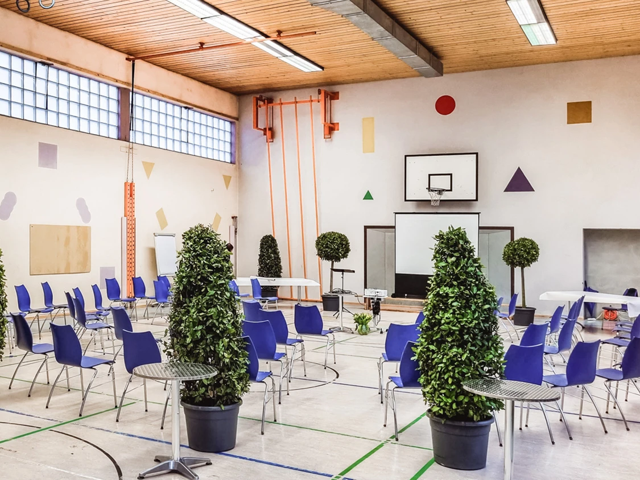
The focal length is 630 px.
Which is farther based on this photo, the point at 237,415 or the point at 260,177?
the point at 260,177

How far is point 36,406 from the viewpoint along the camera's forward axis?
5.57m

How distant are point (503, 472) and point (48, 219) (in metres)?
9.72

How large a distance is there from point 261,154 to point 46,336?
27.6ft

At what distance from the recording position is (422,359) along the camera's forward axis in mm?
4318

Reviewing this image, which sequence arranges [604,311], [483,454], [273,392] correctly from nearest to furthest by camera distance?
[483,454] → [273,392] → [604,311]

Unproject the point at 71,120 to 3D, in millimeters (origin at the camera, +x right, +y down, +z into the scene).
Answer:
(-4849, -2342, 12064)

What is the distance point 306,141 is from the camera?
15997 millimetres

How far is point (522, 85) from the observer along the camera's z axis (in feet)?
45.7

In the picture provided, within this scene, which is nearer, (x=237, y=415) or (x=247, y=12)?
(x=237, y=415)

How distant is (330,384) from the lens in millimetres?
6833

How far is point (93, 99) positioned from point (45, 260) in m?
3.50

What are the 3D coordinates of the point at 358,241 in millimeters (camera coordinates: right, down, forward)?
(924, 49, 15488)

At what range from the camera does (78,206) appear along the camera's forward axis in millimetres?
12024

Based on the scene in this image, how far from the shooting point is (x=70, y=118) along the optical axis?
39.5 ft

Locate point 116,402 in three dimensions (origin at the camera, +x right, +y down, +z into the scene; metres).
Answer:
(-1.82, 1.46, 5.55)

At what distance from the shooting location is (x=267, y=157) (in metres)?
16.5

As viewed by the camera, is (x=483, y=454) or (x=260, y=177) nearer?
(x=483, y=454)

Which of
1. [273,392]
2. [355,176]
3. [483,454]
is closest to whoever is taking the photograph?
[483,454]

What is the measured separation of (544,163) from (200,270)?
36.2 ft

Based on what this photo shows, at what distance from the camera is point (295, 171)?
1613 centimetres

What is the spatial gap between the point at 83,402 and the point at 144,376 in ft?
6.28

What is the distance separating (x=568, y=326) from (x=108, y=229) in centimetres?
929
